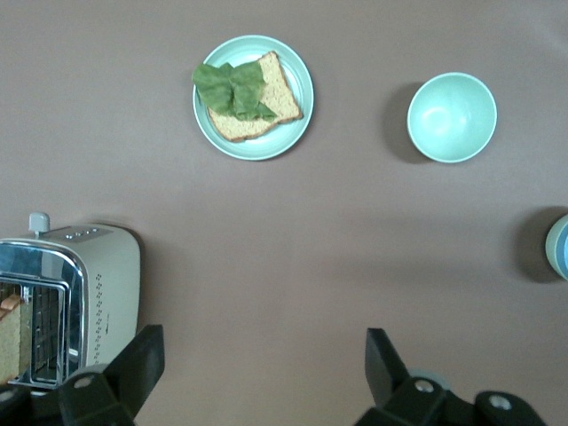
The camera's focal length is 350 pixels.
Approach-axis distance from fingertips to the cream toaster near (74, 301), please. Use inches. 11.2in
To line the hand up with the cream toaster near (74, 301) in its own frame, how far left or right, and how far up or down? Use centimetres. 27.3cm to the left and 7.6cm down
